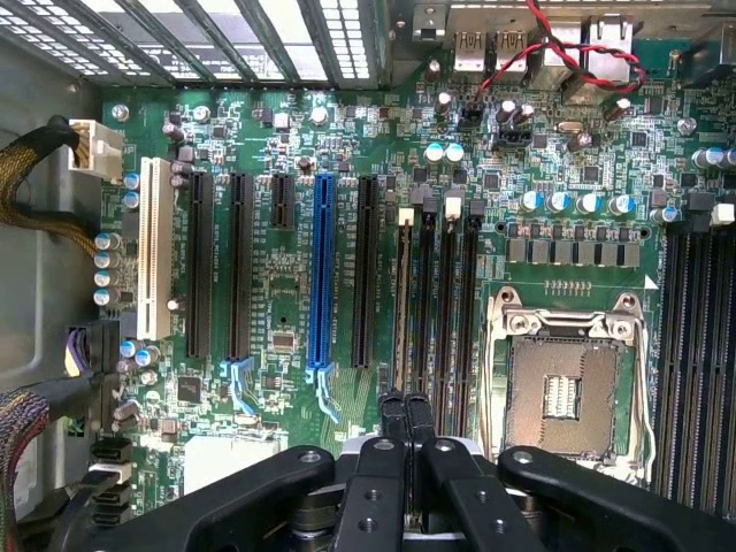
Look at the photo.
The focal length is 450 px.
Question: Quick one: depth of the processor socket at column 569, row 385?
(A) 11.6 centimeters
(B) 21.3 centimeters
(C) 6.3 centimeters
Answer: B

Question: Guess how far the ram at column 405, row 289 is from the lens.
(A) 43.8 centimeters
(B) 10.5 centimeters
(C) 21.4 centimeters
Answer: C

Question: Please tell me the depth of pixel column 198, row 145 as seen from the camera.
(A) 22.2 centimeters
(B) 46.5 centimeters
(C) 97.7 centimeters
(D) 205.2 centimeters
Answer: A

